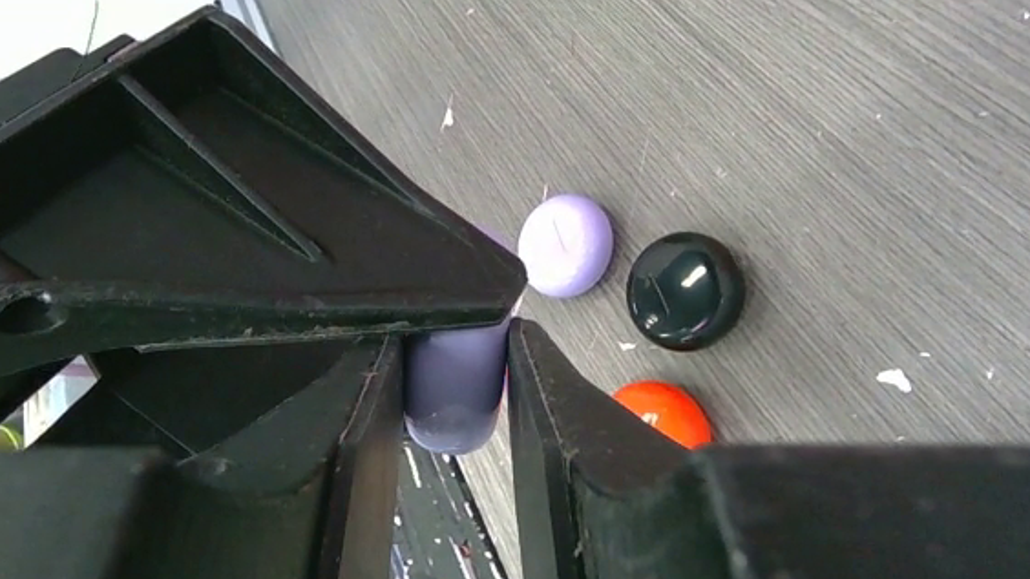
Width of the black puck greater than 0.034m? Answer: yes
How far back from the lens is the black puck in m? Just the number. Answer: 0.282
